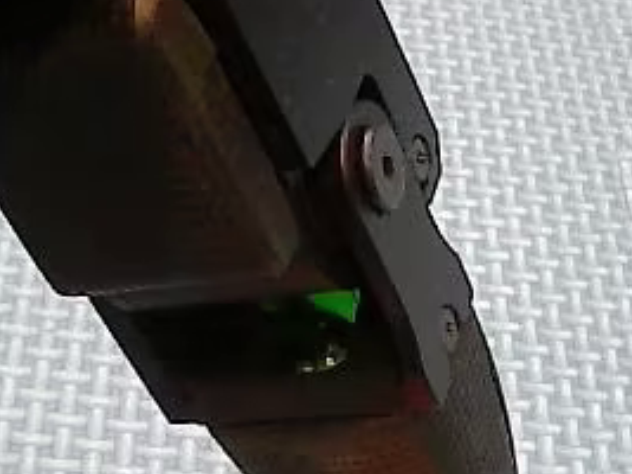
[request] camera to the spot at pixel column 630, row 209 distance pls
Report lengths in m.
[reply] 0.294 m
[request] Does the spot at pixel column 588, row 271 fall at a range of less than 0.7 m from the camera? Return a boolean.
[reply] True
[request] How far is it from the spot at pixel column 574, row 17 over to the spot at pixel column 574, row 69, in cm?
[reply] 1.7 cm
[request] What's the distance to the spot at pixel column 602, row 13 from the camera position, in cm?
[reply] 33.0 cm
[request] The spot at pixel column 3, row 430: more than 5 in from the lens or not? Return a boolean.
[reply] True
